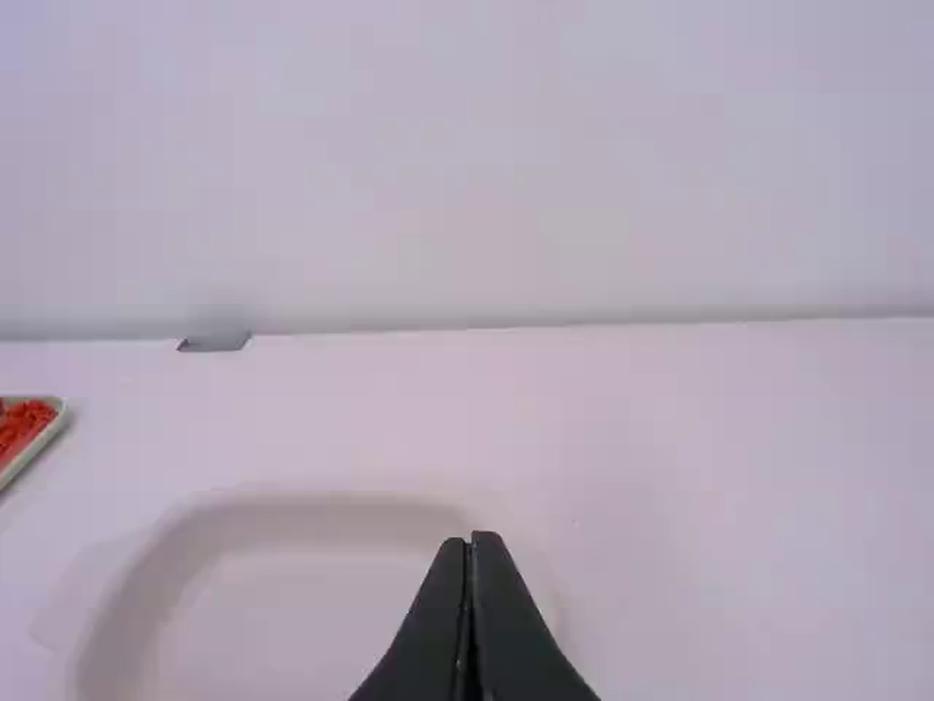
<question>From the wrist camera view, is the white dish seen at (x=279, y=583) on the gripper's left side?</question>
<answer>yep</answer>
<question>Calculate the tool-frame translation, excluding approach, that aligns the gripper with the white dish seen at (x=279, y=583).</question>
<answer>left by 107 mm and down by 180 mm</answer>
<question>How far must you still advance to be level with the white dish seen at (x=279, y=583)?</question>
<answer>160 mm</answer>
